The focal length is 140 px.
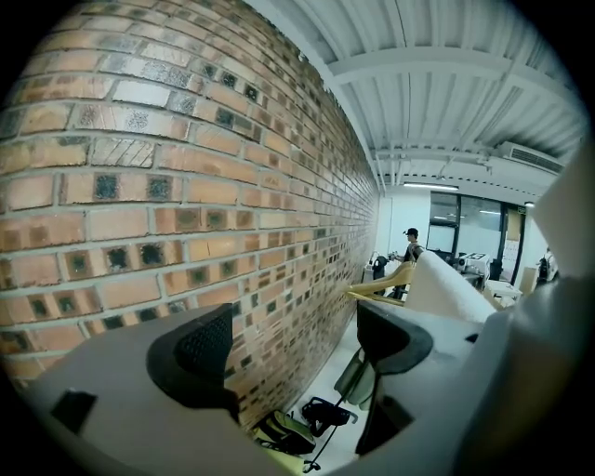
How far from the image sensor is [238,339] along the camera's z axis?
358 millimetres

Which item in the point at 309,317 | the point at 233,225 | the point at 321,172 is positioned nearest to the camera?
the point at 233,225

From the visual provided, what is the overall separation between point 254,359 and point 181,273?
432 millimetres

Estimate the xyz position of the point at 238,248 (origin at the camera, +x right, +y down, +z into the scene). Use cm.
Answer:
(-14.3, 3.0, 34.1)

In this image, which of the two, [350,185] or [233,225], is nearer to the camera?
[233,225]

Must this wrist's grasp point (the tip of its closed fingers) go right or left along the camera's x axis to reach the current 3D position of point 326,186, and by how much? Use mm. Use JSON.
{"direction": "right", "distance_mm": 158}

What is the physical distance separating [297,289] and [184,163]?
582 millimetres

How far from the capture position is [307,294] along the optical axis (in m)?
0.672

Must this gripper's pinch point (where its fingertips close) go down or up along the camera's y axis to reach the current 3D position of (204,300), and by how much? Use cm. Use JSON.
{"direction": "down", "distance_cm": 9.4}

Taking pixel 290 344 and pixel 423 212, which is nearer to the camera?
pixel 290 344

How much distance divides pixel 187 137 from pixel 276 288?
1.621ft

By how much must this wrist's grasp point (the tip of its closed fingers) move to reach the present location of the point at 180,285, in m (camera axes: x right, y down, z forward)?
(-0.241, 0.047, 0.123)

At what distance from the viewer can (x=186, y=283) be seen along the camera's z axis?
24.3cm

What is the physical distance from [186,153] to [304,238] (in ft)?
1.578

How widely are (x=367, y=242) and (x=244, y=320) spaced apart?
7.519 ft

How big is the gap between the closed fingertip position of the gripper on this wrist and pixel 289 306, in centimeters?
51.1

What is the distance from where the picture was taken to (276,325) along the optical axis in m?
0.502

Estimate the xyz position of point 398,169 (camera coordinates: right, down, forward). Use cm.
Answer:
(208.4, -135.9, 230.2)

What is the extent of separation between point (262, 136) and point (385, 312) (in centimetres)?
45.5

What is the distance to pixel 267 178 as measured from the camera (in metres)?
0.386

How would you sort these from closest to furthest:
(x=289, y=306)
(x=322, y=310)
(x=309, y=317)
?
(x=289, y=306)
(x=309, y=317)
(x=322, y=310)

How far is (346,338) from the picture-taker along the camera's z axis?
1.622m

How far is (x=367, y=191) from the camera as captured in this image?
69.68 inches

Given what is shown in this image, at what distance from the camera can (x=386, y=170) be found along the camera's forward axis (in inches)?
112.22

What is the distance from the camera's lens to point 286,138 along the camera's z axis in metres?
0.421

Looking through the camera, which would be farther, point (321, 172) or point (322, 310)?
point (322, 310)

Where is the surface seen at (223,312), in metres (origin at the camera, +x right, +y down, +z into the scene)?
(-0.040, 0.043, 0.069)
